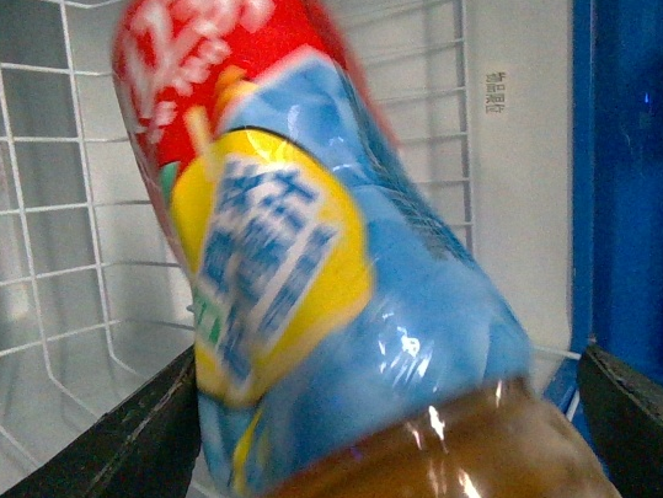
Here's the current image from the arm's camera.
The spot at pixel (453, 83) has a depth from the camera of 437 mm.
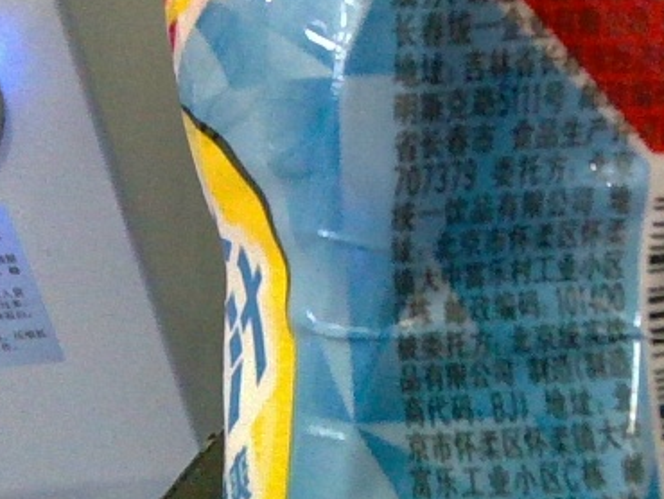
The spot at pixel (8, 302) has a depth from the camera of 291 mm.
